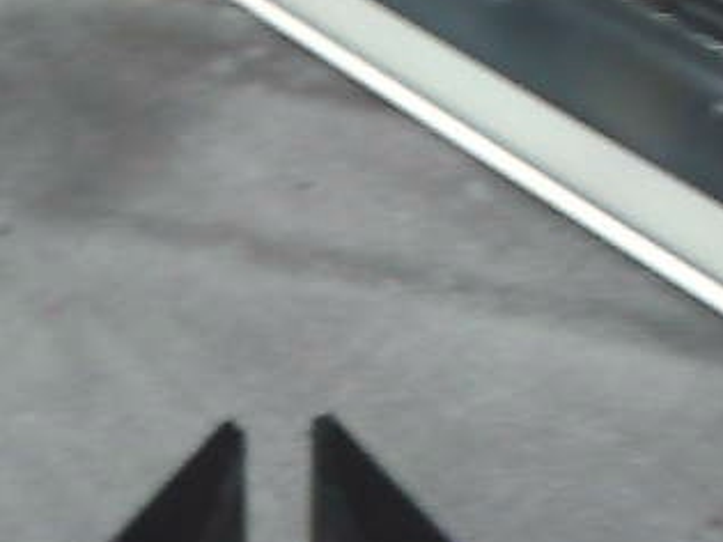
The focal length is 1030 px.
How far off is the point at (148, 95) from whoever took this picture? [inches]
17.5 in.

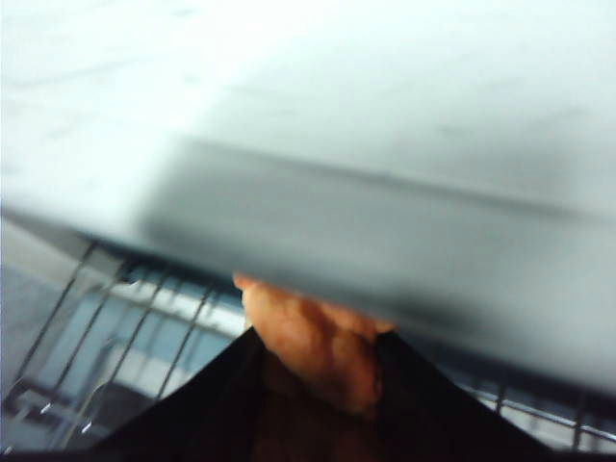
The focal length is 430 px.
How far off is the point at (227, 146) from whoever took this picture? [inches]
2.6 in.

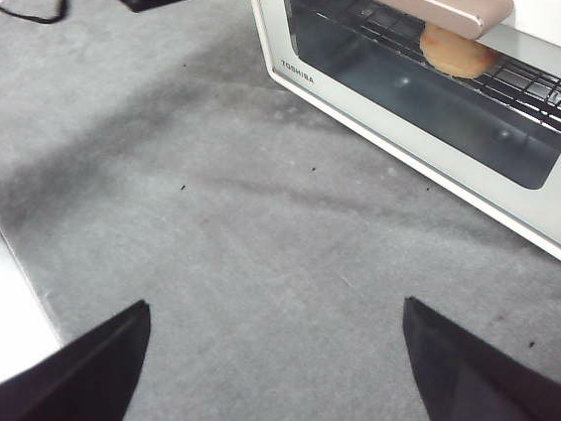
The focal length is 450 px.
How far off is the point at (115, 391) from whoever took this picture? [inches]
4.0 in.

